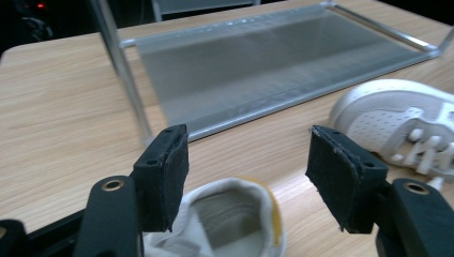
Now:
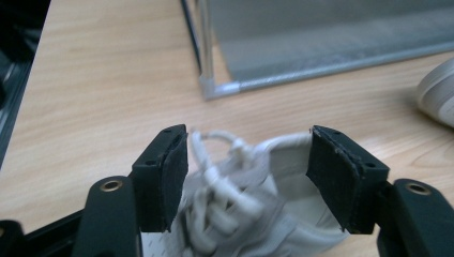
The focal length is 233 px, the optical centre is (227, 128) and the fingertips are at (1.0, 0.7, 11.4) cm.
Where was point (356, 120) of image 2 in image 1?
[286, 155]
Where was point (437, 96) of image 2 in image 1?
[343, 124]
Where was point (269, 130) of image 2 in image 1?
[209, 176]
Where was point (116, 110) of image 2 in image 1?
[58, 181]
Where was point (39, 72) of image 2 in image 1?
out of view
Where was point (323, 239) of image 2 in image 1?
out of view
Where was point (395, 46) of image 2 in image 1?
[312, 86]
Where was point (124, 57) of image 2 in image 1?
[68, 127]
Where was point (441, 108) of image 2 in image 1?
[348, 132]
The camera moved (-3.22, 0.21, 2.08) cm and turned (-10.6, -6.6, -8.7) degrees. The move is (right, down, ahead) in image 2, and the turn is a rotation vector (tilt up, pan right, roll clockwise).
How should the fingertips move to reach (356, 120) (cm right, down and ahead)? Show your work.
Same point in image 1: (286, 155)
Lens distortion: small
Without the rotation = (286, 155) rotated by (10.6, 6.6, 8.7) degrees = (313, 123)
Disparity in x = 313 - 356 = -43 px
Pixels from centre = 313 - 227 = 86 px
Depth = (focal length * move right - pixels from centre * move ahead) / disparity = (233 * (-3.22) - 86 * 2.08) / (-43) = (-750.26 - 178.88) / (-43) = -929.14 / (-43) = 21.6 cm
Right of the camera = (x - centre x) * depth / focal length = (356 - 227) * 21.6 / 233 = 12.0 cm
Down from the camera = (y - centre y) * depth / focal length = (120 - 128) * 21.6 / 233 = -0.7 cm
From the fingertips = (right, down, depth) - fingertips = (12.0, -0.7, 21.6) - (1.0, 0.7, 11.4) = (11.0, -1.4, 10.2) cm
Between the fingers? no
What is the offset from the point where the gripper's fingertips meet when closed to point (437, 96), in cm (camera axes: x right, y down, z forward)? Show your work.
Same point in image 1: (343, 124)
Lens distortion: small
Without the rotation = (343, 124) rotated by (10.6, 6.6, 8.7) degrees = (383, 100)
Disparity in x = 383 - 437 = -54 px
Pixels from centre = 383 - 227 = 156 px
Depth = (focal length * move right - pixels from centre * move ahead) / disparity = (233 * (-3.22) - 156 * 2.08) / (-54) = (-750.26 - 324.48) / (-54) = -1074.74 / (-54) = 19.9 cm
Right of the camera ≈ 18.1 cm
Down from the camera ≈ -2.7 cm
From the fingertips = (right, down, depth) - fingertips = (18.1, -2.7, 19.9) - (1.0, 0.7, 11.4) = (17.1, -3.4, 8.5) cm
Between the fingers? no
